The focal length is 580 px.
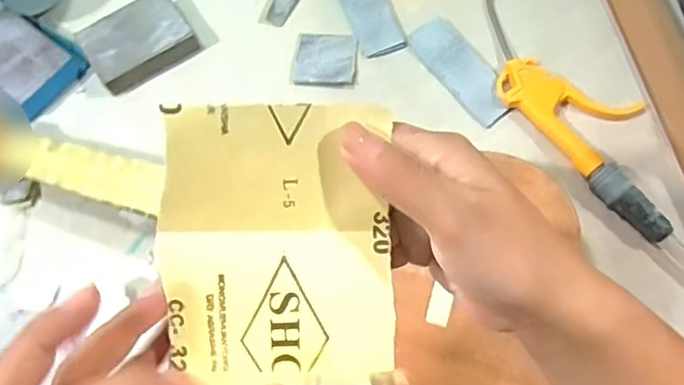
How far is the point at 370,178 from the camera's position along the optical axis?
0.709 ft

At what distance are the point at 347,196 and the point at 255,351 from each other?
0.235ft

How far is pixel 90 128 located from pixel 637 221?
0.497 m

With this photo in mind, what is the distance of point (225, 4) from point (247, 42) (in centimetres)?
5.1

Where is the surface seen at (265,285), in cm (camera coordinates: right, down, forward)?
(-3.0, 3.7, 23.0)

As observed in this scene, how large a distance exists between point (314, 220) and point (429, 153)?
0.173ft

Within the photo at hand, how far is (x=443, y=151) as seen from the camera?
0.738 feet

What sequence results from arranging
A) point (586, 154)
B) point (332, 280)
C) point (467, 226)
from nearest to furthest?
point (467, 226) < point (332, 280) < point (586, 154)

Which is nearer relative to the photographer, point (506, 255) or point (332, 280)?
point (506, 255)

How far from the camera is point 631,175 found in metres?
0.515

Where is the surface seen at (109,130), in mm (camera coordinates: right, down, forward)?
(-223, -59, 558)

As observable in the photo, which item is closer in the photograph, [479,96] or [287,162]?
[287,162]

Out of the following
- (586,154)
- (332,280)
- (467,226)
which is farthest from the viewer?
(586,154)

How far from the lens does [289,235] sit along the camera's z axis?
23.1cm

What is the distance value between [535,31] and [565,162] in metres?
0.137

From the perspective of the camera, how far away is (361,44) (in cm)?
56.4

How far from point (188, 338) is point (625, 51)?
19.45 inches

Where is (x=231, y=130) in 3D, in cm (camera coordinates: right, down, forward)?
(-4.0, -2.2, 21.1)

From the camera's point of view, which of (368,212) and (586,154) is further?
(586,154)

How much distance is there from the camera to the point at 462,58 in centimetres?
55.0

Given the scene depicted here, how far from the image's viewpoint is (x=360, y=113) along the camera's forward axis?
22.5 centimetres

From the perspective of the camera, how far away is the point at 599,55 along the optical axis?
0.547 metres

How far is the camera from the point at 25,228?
0.522 metres
